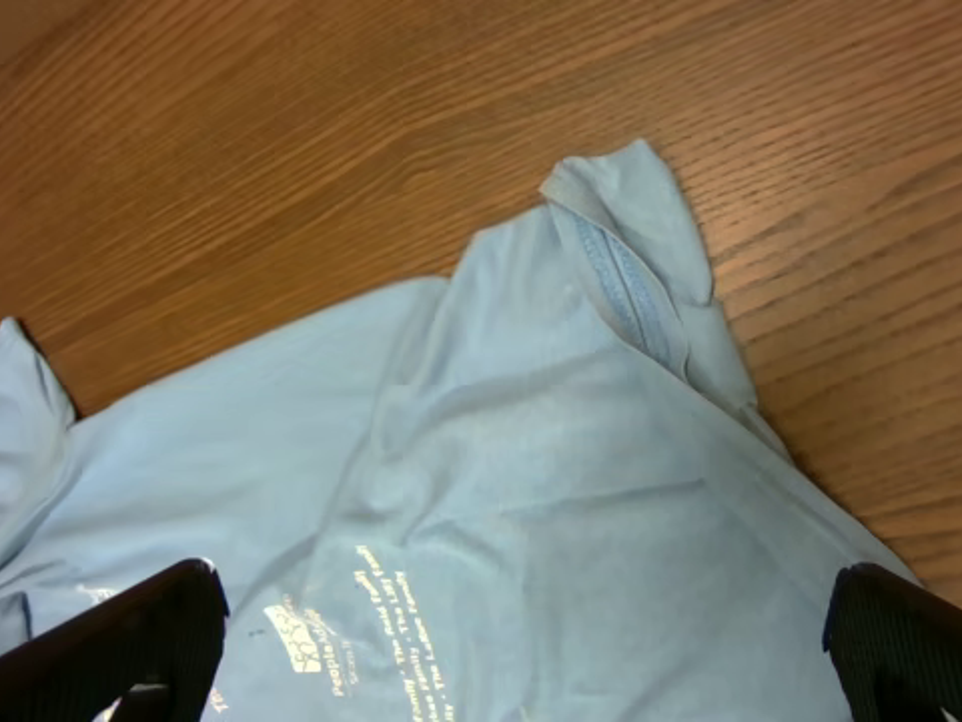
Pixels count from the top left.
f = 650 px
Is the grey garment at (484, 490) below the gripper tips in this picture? No.
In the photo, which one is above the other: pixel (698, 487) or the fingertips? Pixel (698, 487).
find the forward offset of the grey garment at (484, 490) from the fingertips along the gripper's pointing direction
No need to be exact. 176 mm.
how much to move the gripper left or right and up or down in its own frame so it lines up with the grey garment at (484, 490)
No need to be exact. 20 mm to the left, then 109 mm down.
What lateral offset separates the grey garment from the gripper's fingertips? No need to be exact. 20 mm to the left.
